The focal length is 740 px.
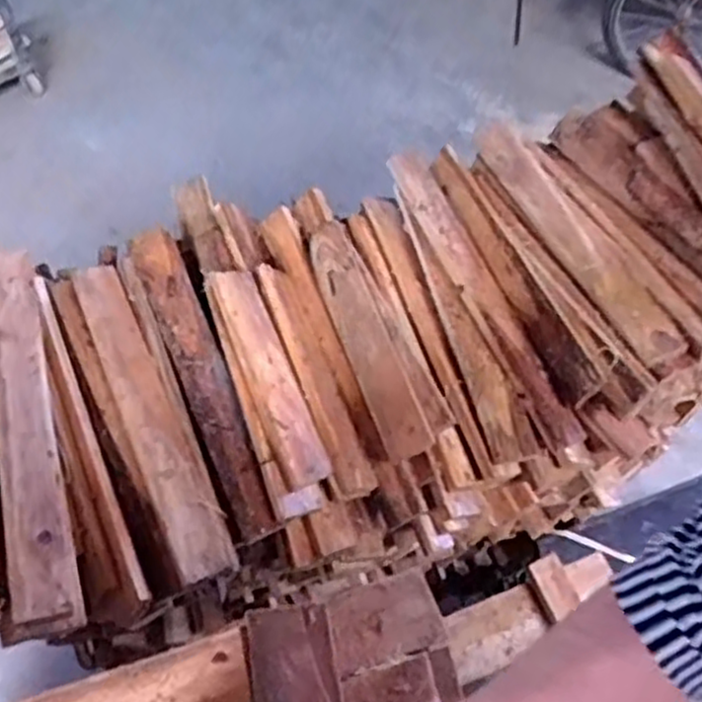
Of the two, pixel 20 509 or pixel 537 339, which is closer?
pixel 20 509

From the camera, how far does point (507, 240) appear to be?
3.836 feet

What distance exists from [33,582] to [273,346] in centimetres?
41.5

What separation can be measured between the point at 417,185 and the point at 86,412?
2.031 feet

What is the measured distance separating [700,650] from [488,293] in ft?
2.589

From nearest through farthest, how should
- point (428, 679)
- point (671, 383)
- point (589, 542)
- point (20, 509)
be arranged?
point (428, 679) → point (20, 509) → point (671, 383) → point (589, 542)

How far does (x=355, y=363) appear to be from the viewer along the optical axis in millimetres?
1056

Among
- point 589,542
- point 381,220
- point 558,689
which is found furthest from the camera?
point 589,542

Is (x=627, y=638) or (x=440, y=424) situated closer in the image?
(x=627, y=638)

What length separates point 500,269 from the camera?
3.726 feet

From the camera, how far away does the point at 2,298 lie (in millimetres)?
1029

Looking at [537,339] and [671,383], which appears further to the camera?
[537,339]

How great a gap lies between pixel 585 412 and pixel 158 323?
627mm

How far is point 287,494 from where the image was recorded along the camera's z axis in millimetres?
953

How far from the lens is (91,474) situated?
94.8 cm

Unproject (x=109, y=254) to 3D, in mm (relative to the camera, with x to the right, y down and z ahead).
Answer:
(-392, -157, 1213)

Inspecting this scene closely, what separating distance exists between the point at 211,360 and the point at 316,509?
25.9 cm

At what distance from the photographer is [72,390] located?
1015 millimetres

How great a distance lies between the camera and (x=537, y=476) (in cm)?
104.0

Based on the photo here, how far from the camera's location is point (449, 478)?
3.291ft

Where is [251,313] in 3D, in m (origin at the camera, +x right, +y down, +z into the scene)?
(-0.141, -0.053, 1.055)

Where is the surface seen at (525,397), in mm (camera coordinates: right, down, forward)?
(244, 65, 1032)

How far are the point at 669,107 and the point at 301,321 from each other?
29.59 inches
